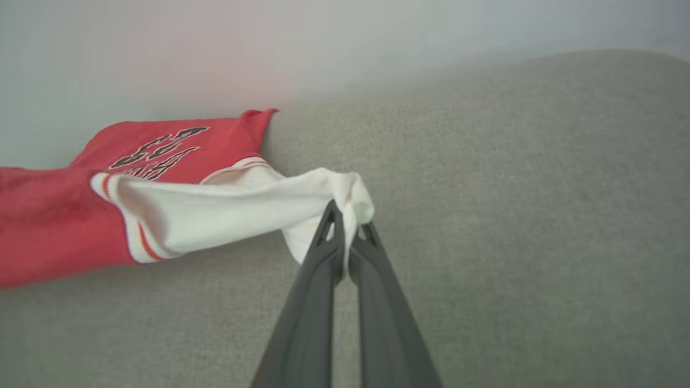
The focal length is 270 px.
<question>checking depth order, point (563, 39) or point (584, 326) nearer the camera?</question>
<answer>Point (584, 326)</answer>
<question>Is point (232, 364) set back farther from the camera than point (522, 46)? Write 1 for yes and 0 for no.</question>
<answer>0</answer>
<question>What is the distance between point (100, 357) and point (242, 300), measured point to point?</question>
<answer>4.8 inches</answer>
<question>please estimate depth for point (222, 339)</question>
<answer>6.6 inches</answer>
